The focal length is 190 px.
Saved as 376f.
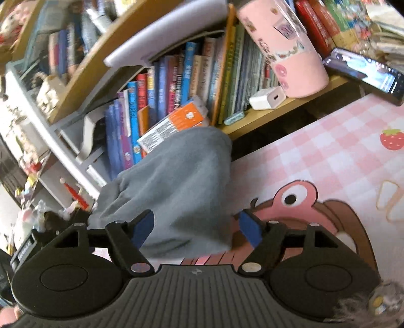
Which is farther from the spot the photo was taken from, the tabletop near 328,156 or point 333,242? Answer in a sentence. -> Looking at the tabletop near 328,156 and point 333,242, the one further back is the tabletop near 328,156.
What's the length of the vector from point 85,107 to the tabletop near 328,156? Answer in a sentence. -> The straight-line distance between point 85,107 and the tabletop near 328,156 is 576 mm.
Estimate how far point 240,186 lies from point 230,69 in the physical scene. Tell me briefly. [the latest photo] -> The distance of point 230,69 from point 240,186 is about 209 mm.
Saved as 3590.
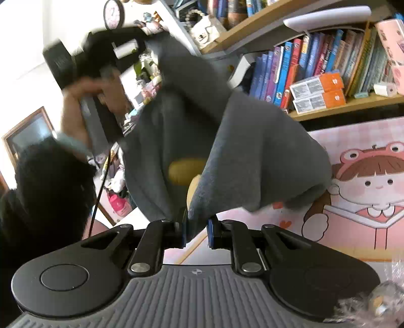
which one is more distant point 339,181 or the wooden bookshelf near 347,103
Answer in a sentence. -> As for point 339,181 and the wooden bookshelf near 347,103, the farther away is the wooden bookshelf near 347,103.
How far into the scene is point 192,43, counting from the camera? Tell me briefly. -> Measured from the camera, point 192,43 is 483 mm away.
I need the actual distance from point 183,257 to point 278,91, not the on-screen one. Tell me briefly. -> The straight-line distance between point 183,257 and point 278,91 is 488 mm.
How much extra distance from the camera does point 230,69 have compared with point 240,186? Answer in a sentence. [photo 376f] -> Measured from the camera, point 230,69 sits behind point 240,186 by 61 mm.
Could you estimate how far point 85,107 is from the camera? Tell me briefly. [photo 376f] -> Point 85,107 has a depth from the camera of 465 mm.
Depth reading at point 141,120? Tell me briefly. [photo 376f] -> The z-distance from the camera to point 141,120 is 389 mm.
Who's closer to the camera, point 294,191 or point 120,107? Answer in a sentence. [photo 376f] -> Between point 294,191 and point 120,107, the lens is nearest to point 294,191.
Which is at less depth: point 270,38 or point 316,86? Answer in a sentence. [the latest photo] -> Of point 270,38 and point 316,86, the camera is closer to point 316,86.
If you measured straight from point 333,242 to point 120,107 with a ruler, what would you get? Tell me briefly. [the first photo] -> Between point 333,242 and point 120,107, the distance is 442 mm.
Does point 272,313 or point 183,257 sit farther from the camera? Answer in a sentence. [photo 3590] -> Of point 272,313 and point 183,257, the more remote from the camera is point 183,257.
